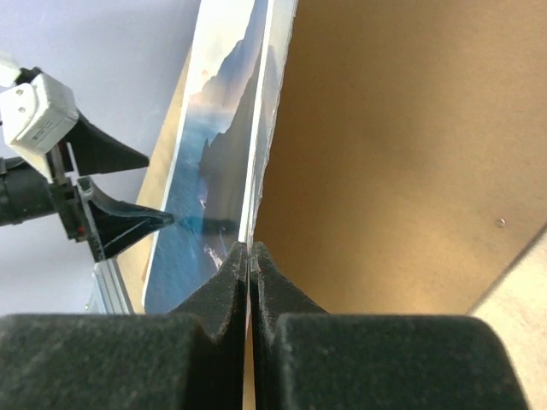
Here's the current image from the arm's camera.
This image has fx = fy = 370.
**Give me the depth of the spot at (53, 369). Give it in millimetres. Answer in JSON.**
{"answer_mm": 30}

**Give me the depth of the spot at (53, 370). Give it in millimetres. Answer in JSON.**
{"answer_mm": 30}

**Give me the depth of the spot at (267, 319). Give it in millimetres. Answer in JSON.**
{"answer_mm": 74}

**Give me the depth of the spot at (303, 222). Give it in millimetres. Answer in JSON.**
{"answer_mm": 269}

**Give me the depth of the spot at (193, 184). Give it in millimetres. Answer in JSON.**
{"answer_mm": 378}

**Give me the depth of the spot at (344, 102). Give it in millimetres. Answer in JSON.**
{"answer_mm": 248}

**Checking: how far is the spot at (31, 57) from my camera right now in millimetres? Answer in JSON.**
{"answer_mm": 396}

